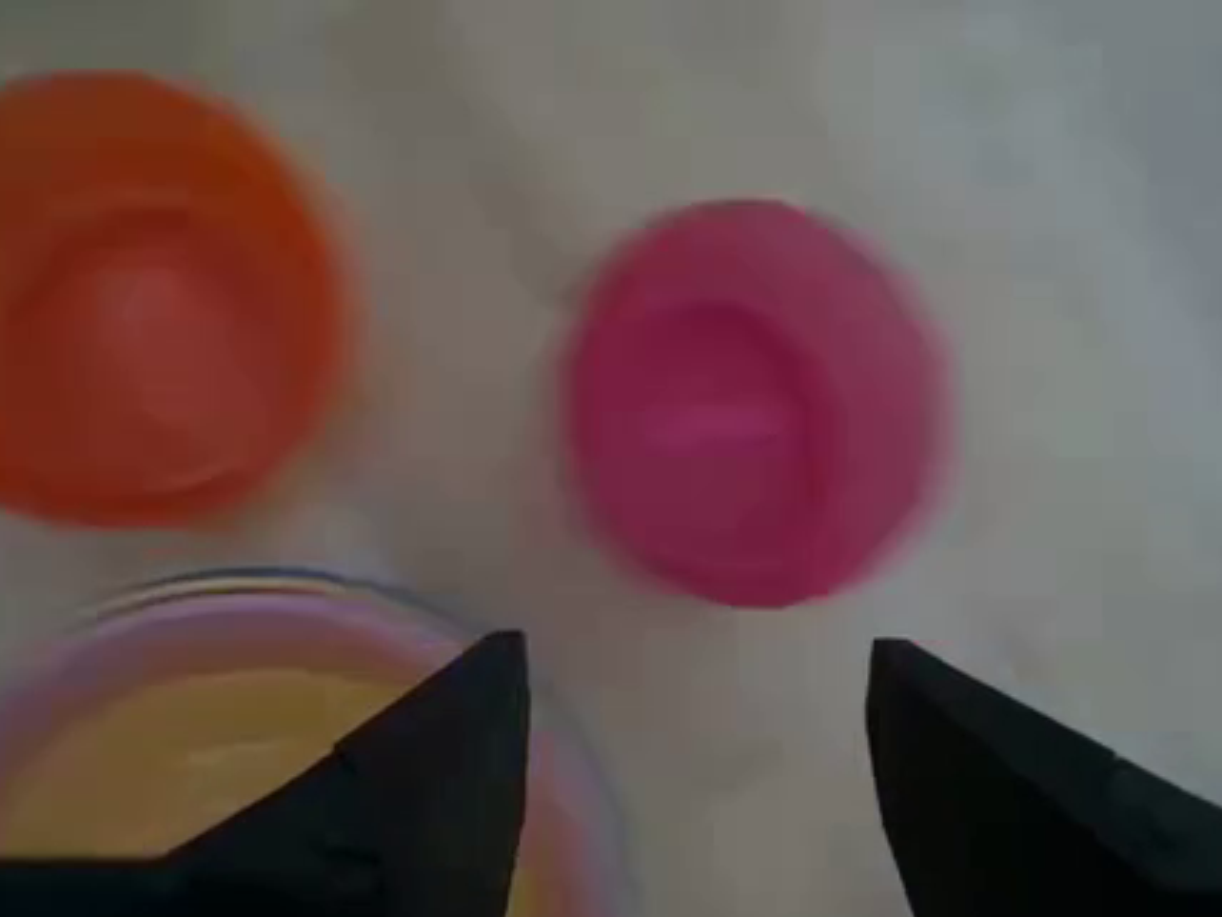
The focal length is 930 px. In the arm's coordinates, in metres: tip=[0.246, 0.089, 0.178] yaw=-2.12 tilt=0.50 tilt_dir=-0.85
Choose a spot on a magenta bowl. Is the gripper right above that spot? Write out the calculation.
Magenta bowl: at (752, 401)
Spot straight below the gripper: (547, 644)
Offset right in the image ≈ 0.067 m
Offset up in the image ≈ 0.080 m
Image right, in the arm's axes = (cos(yaw), sin(yaw)) = (cos(-2.12), sin(-2.12)) = (-0.522, -0.853)
Image up, in the arm's axes = (-sin(yaw), cos(yaw)) = (0.853, -0.522)
Move = offset right × image right + offset up × image up = 0.067 × (-0.522, -0.853) + 0.080 × (0.853, -0.522) = (0.033, -0.099) m
Goal = tip + move = (0.246, 0.089) + (0.033, -0.099) = (0.279, -0.010) m
Length of the move = √(0.033² + (-0.099)²) = 0.104 m
Lined up (within 0.02 m)? 0.104 ≥ 0.02, so no
